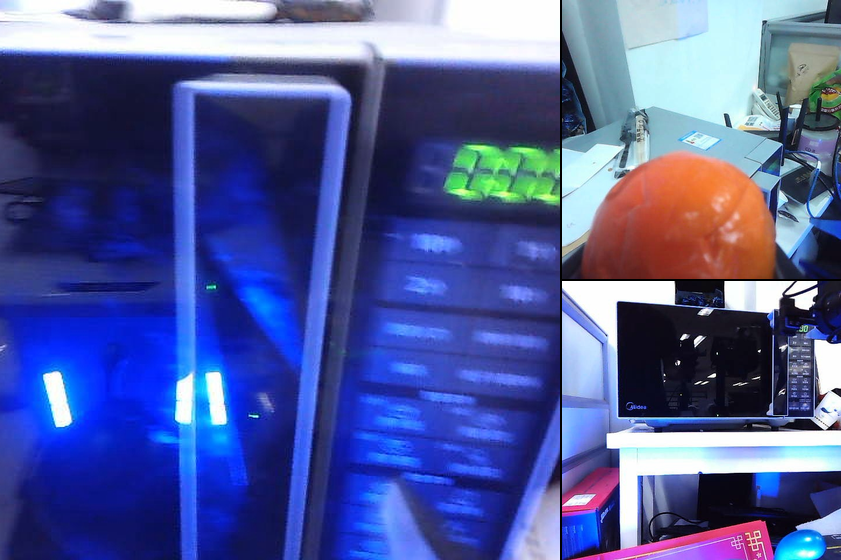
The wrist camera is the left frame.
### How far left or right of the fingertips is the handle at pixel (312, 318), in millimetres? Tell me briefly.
31 mm right.

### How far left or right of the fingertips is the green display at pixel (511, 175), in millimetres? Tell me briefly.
87 mm right.

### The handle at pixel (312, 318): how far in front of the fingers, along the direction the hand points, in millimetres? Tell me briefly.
The handle at pixel (312, 318): 53 mm.

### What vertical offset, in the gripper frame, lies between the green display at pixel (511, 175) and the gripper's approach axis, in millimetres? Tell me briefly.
29 mm up.

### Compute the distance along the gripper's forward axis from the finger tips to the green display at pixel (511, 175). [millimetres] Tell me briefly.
Close to 81 mm.

